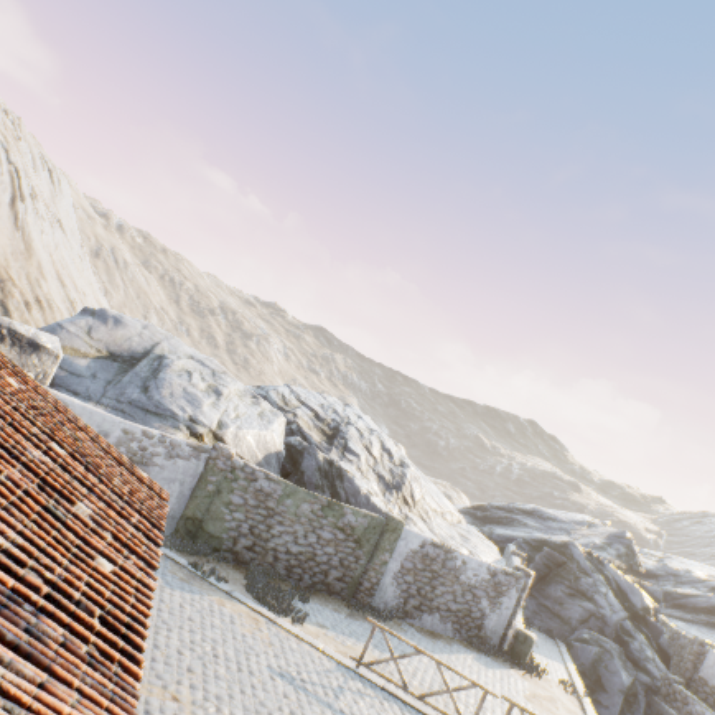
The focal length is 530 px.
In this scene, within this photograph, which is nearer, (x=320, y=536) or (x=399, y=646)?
(x=399, y=646)

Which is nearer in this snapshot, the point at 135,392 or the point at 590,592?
the point at 135,392

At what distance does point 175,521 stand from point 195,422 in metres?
3.24

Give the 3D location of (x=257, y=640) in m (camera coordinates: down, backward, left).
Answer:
(6.62, -11.91, 2.33)

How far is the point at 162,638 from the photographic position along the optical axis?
10.2 metres

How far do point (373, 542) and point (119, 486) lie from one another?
40.1 ft

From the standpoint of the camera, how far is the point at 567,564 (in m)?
28.0

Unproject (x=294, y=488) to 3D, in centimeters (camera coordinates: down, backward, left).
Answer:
(430, -1683, 206)

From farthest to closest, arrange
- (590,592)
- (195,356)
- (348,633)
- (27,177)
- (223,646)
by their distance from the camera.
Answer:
(27,177) > (590,592) > (195,356) > (348,633) > (223,646)

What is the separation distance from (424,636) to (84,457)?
1443cm

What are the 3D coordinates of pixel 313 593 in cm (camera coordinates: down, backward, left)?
(772, -1667, 143)

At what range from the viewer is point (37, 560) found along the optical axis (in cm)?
395

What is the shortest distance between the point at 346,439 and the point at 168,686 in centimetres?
1777

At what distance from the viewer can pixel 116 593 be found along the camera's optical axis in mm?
4453

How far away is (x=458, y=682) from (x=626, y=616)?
1592 centimetres

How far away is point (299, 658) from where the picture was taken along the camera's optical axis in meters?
11.9

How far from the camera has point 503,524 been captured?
37194 millimetres

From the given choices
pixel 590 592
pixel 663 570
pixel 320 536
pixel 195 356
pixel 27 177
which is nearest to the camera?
pixel 320 536

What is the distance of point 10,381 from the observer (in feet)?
23.5

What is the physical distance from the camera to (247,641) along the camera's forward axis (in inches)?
458

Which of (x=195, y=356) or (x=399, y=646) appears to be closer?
(x=399, y=646)

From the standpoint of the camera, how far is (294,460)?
834 inches

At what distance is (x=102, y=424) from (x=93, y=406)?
68.2 inches
